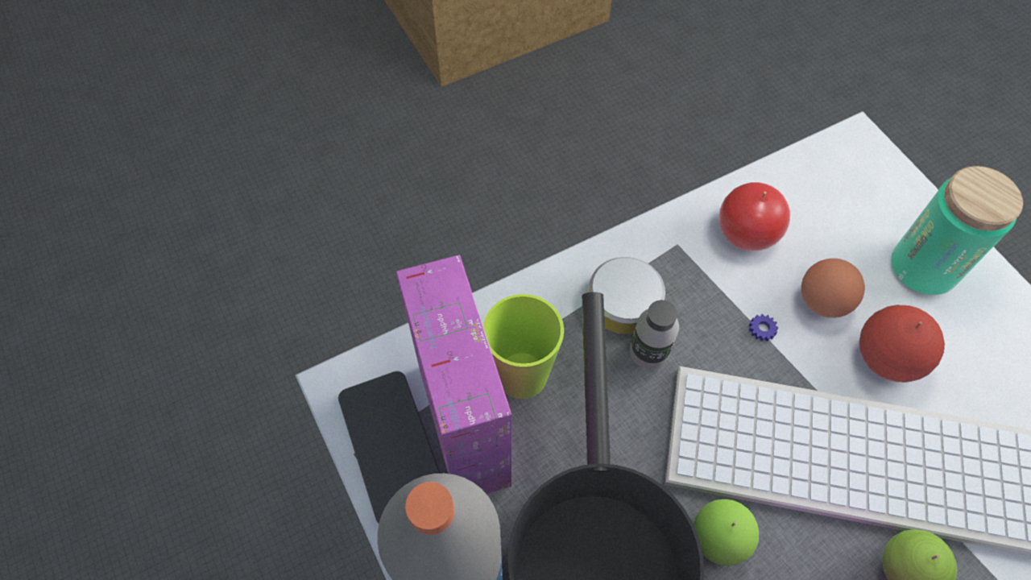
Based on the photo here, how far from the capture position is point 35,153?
6.891 ft

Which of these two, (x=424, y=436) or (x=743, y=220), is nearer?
(x=424, y=436)

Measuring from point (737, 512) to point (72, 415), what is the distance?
151.6cm

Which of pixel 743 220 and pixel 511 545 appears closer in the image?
pixel 511 545

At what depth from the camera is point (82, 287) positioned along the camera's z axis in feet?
6.272

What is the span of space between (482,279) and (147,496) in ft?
2.755

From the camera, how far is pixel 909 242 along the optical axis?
92.4 cm

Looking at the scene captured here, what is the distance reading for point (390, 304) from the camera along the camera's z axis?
1.894m

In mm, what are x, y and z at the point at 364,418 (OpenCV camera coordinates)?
(-159, 135, 869)

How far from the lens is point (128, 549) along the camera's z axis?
1.625m

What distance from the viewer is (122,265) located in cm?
194.1

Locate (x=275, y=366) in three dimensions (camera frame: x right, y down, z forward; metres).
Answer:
(-0.529, 0.168, 1.817)

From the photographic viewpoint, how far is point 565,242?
6.491 ft

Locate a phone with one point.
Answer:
[387, 437]

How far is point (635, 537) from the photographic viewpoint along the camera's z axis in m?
0.815

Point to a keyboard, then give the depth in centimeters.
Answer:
[851, 459], 84.1 centimeters

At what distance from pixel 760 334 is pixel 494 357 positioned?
0.319m

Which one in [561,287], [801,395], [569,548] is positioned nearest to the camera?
[569,548]

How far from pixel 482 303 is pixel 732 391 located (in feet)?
0.961
